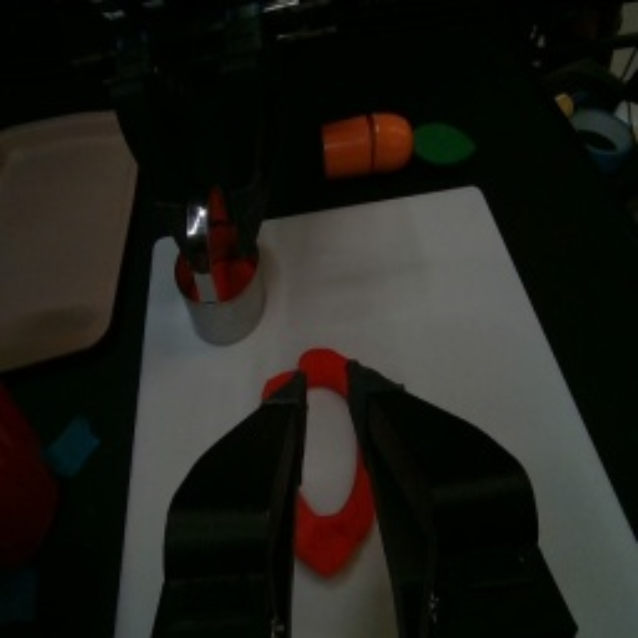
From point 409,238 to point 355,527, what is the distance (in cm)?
15.6

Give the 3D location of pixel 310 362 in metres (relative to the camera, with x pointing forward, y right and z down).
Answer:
(0.228, -0.007, 0.017)

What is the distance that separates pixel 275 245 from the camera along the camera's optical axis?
28.0cm

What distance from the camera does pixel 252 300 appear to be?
0.236 m

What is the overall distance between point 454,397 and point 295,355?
0.095m

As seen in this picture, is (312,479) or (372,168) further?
(372,168)

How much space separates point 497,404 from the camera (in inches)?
8.51

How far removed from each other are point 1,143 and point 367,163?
1.132 feet

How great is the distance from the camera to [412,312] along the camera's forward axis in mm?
247

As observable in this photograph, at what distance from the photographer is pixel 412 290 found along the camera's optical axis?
0.255m

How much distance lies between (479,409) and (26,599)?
24.0cm

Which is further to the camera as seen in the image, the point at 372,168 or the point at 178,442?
the point at 372,168

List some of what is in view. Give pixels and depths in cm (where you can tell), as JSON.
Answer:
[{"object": "dough ring", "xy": [325, 370]}, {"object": "white cutting board", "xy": [424, 300], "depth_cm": 25.1}, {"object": "round metal cutter", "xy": [220, 280], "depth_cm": 22.0}]

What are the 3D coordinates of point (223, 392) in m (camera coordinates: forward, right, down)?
(0.230, -0.058, 0.030)

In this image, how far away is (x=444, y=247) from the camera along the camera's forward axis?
0.270 meters

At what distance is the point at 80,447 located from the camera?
0.219 metres

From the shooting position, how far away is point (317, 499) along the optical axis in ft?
0.649

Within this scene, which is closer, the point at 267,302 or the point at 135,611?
the point at 135,611
